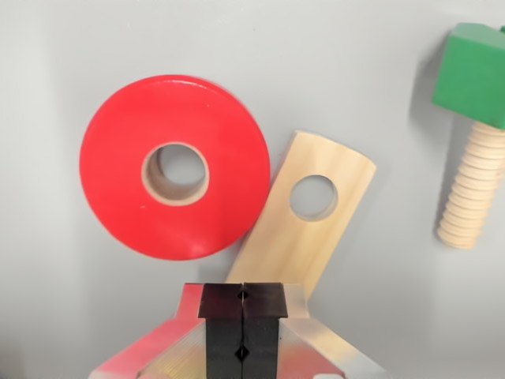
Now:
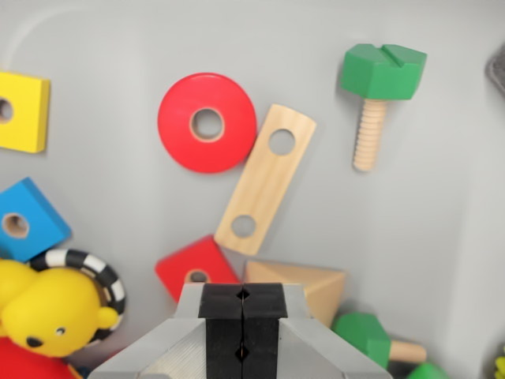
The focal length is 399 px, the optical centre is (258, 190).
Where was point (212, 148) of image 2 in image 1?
[186, 214]
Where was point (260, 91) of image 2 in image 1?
[277, 108]
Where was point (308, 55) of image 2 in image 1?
[366, 44]
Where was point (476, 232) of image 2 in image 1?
out of view
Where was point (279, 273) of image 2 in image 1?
out of view
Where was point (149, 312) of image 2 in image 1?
out of view
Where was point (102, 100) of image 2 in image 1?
out of view
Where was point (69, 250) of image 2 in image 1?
out of view
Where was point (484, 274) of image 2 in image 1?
out of view
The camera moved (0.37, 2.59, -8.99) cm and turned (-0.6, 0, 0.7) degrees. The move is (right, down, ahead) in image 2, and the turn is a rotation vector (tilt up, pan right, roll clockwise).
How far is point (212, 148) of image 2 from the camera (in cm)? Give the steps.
Match in image 1: (186, 214)
Lens distortion: small
Without the rotation = (186, 214) rotated by (0.6, 0, -0.7) degrees = (186, 211)
Parallax in y = 211 − 148 = 63 px
Pixels from centre = 211 − 190 = 21 px
Depth = (focal length × move down − pixels from centre × move ahead) ÷ parallax = (399 × 2.59 − 21 × (-8.99)) ÷ 63 = (1033.41 − (-188.79)) ÷ 63 = 1222.2 ÷ 63 = 19.4 cm
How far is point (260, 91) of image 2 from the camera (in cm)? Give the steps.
Match in image 1: (277, 108)
Lens distortion: small
Without the rotation = (277, 108) rotated by (0.6, 0, -0.7) degrees = (276, 103)
Parallax in x = 276 − 260 = 16 px
Pixels from centre = 276 − 258 = 18 px
Depth = (focal length × move right − pixels from centre × move ahead) ÷ parallax = (399 × 0.37 − 18 × (-8.99)) ÷ 16 = (147.63 − (-161.82)) ÷ 16 = 309.45 ÷ 16 = 19.3 cm
